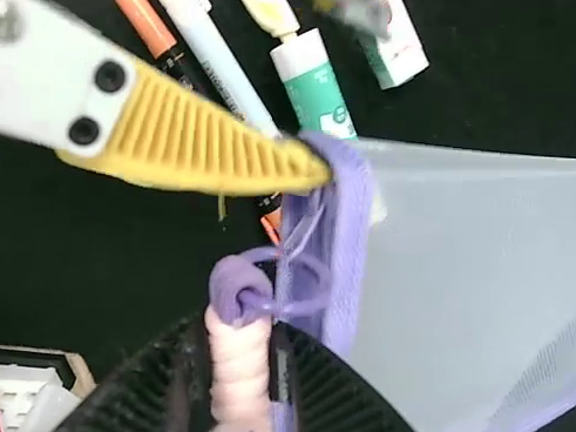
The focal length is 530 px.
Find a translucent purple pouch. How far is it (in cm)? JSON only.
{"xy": [486, 272], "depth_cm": 25.3}
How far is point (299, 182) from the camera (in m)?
0.138
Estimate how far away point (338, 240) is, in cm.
14.0
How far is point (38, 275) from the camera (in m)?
0.228
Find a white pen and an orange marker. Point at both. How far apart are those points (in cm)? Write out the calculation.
White pen: at (202, 54), depth: about 20.8 cm
Orange marker: at (151, 29), depth: about 20.3 cm
Offset across the image: about 2.0 cm
Depth offset = 20.8 - 20.3 = 0.5 cm
Distance = sqrt(offset across the image^2 + depth offset^2) = sqrt(2.0^2 + 0.5^2) = 2.1 cm
